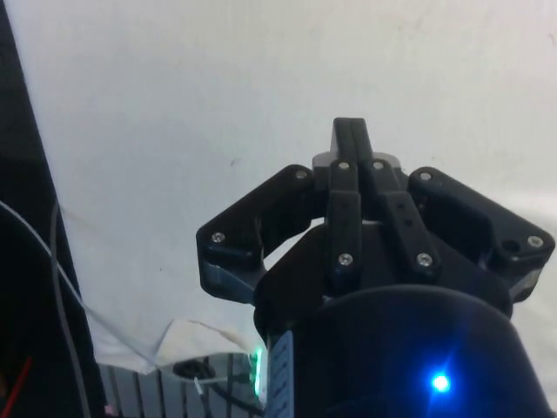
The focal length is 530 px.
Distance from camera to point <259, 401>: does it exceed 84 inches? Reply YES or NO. NO
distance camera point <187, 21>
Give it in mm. 521 millimeters
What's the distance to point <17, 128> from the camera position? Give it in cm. 154.0 centimeters
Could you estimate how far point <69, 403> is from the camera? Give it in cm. 106.4 centimeters
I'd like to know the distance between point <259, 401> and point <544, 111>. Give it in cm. 64.4 centimeters
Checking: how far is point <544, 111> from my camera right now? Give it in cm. 56.3 centimeters
